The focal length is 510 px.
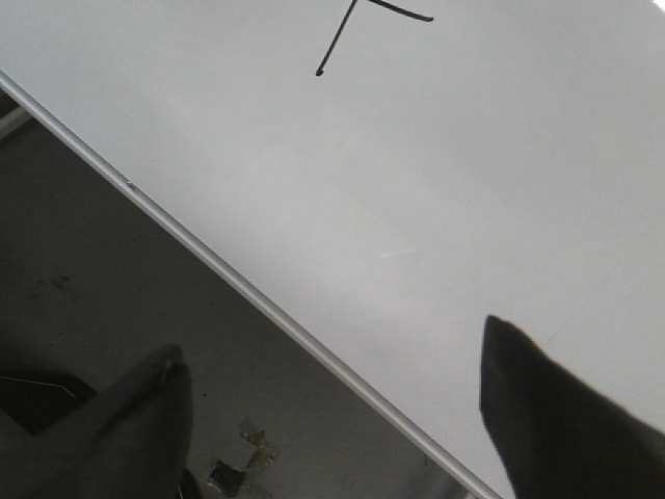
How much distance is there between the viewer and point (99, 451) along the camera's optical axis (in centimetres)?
7.4

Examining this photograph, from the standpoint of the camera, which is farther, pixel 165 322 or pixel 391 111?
pixel 165 322

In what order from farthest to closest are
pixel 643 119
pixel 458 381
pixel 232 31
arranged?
pixel 458 381 → pixel 232 31 → pixel 643 119

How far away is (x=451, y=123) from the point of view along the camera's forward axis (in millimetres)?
328

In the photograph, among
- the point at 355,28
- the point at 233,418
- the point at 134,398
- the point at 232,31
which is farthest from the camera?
the point at 233,418

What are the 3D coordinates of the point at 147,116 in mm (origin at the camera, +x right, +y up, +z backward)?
(-156, 103, -441)

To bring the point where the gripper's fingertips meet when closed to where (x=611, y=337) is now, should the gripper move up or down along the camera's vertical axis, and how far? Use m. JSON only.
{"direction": "down", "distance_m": 0.032}

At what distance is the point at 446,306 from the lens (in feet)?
1.252

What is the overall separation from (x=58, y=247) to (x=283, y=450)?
26.23 inches

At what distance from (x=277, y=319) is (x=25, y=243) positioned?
929mm

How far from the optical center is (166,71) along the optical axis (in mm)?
413

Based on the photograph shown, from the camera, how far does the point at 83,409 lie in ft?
0.282

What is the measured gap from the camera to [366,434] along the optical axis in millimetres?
1114

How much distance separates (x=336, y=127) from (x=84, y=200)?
39.73 inches

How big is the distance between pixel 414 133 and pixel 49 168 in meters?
1.123

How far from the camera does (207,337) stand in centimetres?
113.6

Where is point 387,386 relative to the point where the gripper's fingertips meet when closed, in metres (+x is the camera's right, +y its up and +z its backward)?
(0.046, -0.095, -0.321)

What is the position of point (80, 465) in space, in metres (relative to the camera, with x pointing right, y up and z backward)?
(-0.033, -0.031, -0.069)

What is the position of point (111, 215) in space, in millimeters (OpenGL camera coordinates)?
(-505, 51, -1196)

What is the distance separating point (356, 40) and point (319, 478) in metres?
0.970

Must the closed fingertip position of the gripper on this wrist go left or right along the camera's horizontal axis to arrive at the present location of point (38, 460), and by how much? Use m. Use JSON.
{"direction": "left", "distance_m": 0.043}

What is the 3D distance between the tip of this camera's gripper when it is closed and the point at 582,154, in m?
0.247

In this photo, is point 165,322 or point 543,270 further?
point 165,322

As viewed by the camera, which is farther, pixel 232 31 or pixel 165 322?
pixel 165 322

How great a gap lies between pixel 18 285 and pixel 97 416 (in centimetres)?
121.2

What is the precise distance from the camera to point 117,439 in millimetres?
80

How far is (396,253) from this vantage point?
384 millimetres
